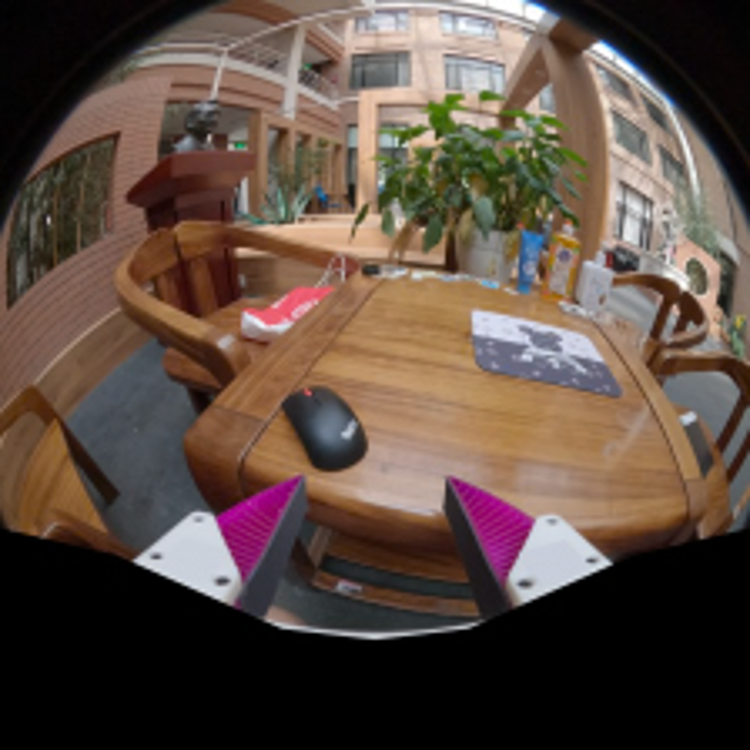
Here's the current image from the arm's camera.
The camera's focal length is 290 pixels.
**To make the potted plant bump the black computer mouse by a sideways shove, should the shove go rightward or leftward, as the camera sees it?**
Leftward

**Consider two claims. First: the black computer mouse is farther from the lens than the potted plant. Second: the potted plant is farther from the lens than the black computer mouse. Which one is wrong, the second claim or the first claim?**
The first claim

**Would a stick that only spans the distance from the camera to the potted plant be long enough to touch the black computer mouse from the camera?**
Yes

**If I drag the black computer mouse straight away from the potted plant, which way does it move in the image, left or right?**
Left

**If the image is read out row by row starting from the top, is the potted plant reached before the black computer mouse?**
Yes

